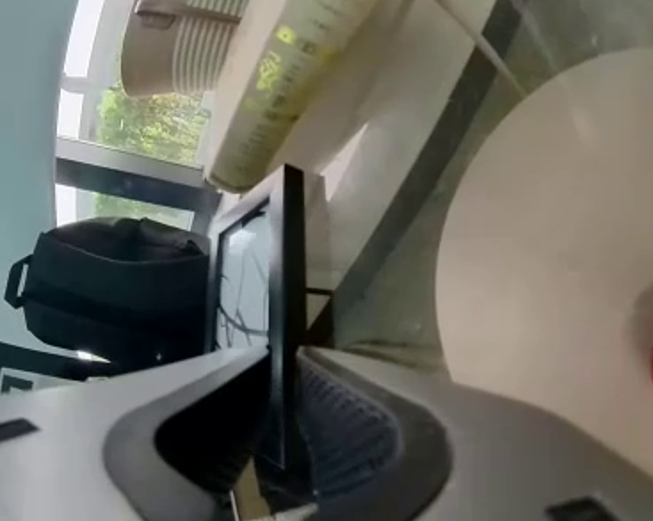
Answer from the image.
- how far away is the surface at (91, 265) from the surface at (221, 57)
(Unit: mm)
- Measured in 3D, the distance from the surface at (221, 57) to the surface at (91, 265) is 374 mm.
- Is the surface at (219, 32) nearer to the camera than the surface at (91, 265), or the other way round?
- Of the surface at (91, 265) and the surface at (219, 32), the camera is closer to the surface at (219, 32).
- For this image, determine the depth of the surface at (221, 57). (Unit: mm)
- The estimated depth of the surface at (221, 57) from the camera is 284 mm.
